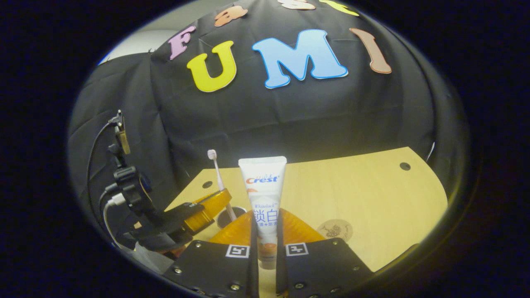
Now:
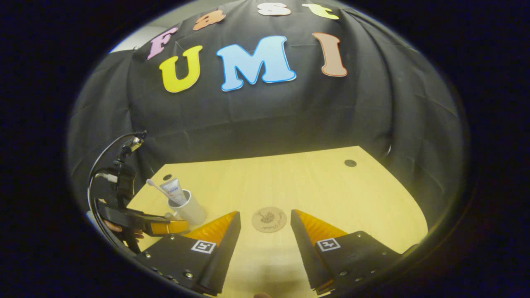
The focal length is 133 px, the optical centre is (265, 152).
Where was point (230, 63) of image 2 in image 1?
[271, 58]
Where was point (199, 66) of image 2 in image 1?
[235, 62]
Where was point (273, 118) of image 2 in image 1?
[327, 117]
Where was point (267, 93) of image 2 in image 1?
[318, 90]
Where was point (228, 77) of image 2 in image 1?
[272, 72]
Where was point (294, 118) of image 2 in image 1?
[348, 118]
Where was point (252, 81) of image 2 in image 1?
[301, 77]
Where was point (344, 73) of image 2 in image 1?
[389, 70]
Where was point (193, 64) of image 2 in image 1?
[226, 60]
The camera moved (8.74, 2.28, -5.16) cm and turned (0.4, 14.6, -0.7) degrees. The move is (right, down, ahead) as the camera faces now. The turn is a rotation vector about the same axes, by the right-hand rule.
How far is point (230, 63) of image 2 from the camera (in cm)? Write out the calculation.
Same point in image 1: (271, 58)
Lens distortion: too large to triangulate
Estimated depth ≈ 49.4 cm
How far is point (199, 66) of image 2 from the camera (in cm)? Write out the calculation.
Same point in image 1: (235, 62)
Lens distortion: too large to triangulate
Estimated depth ≈ 50.6 cm
